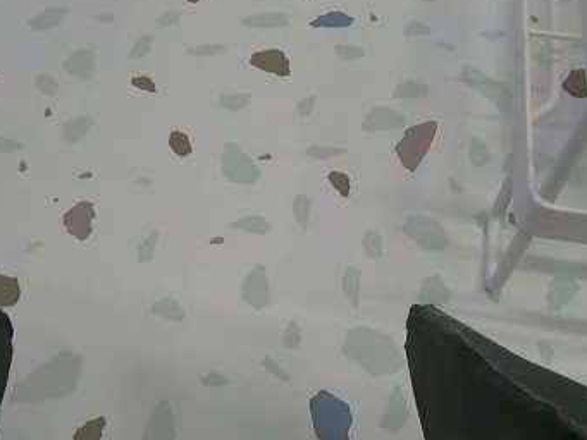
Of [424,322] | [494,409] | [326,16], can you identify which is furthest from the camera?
[326,16]

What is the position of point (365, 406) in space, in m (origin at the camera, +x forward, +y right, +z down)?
(0.210, 0.022, 0.058)

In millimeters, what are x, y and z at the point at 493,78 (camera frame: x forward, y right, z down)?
(289, 84, -60)

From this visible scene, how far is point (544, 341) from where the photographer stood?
223mm

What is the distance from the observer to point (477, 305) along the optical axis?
23.0 cm

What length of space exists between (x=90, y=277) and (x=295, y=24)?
0.496 feet

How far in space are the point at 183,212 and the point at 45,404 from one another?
83 millimetres

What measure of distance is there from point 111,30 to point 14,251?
121 mm

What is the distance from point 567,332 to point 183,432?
128 millimetres

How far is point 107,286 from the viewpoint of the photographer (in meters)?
0.231

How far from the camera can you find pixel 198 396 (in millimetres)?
210

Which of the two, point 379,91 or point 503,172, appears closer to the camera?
point 503,172

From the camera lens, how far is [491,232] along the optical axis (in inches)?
9.58

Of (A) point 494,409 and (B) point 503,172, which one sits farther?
(B) point 503,172

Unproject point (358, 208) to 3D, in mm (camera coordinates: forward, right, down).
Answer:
(251, 24, -4)

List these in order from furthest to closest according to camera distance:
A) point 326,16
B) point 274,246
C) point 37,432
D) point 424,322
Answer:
point 326,16, point 274,246, point 37,432, point 424,322

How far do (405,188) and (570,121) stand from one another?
3.04 inches

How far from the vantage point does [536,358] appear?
0.220 meters

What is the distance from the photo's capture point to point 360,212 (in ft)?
0.820

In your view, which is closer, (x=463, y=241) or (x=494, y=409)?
(x=494, y=409)

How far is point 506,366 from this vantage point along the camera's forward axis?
0.109m

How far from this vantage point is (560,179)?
0.583 feet

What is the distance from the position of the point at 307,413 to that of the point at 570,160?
0.346ft
